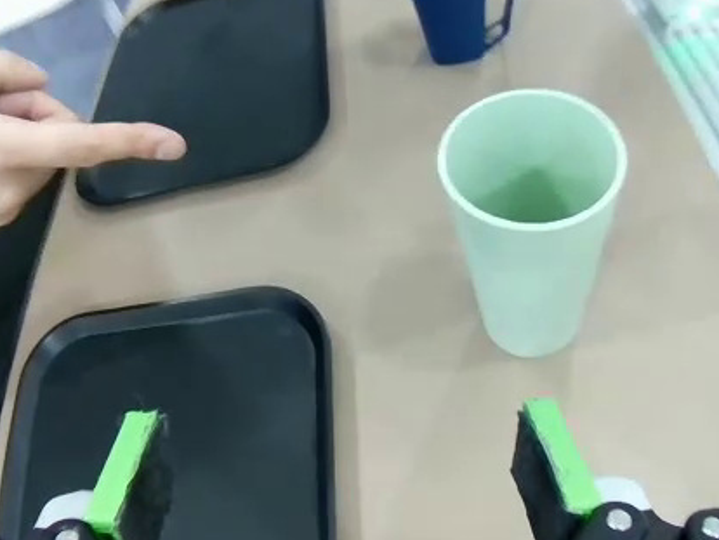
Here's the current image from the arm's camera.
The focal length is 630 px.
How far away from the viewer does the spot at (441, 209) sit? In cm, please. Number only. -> 47.7
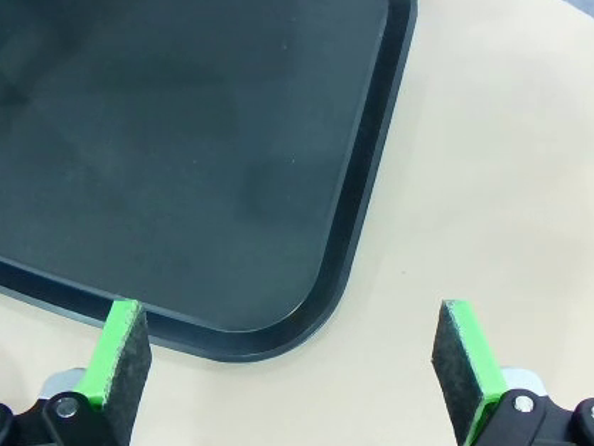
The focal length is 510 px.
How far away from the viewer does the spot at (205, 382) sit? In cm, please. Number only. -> 28.1
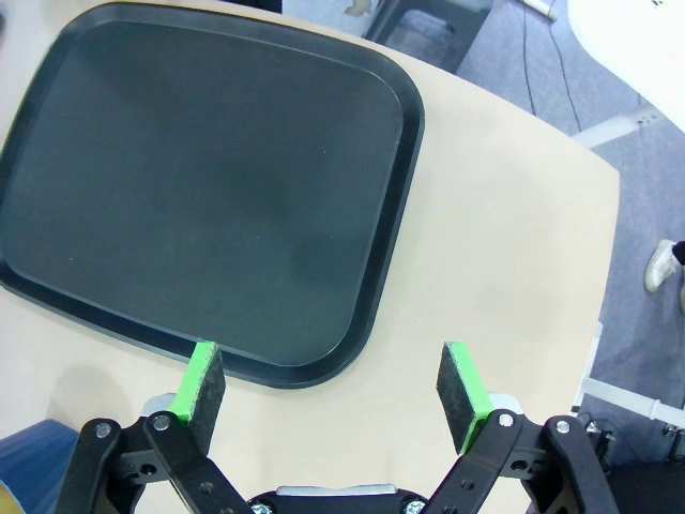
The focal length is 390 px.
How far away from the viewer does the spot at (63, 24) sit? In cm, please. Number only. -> 24.6
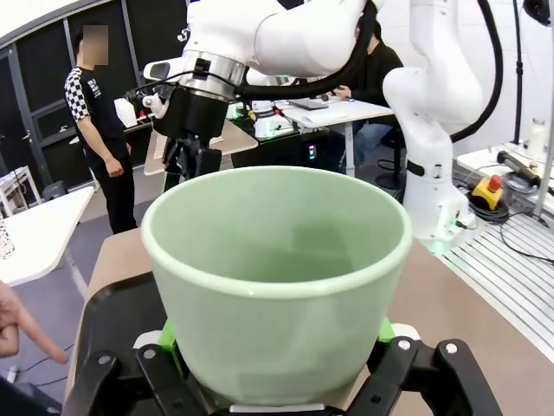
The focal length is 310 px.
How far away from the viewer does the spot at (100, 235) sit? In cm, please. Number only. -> 265.7
